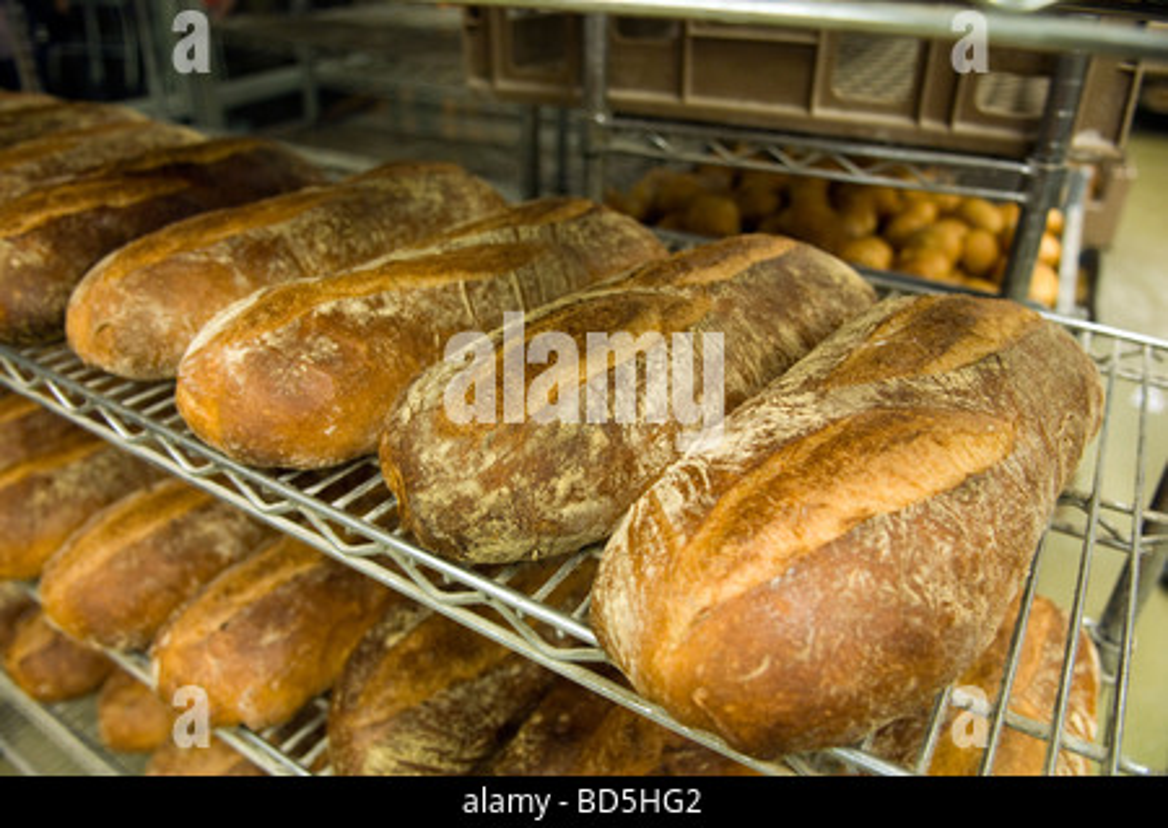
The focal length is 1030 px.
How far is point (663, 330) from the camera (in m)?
0.614
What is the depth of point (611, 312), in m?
0.619
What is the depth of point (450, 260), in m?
0.702
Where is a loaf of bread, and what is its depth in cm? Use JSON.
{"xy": [852, 525], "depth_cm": 49.2}
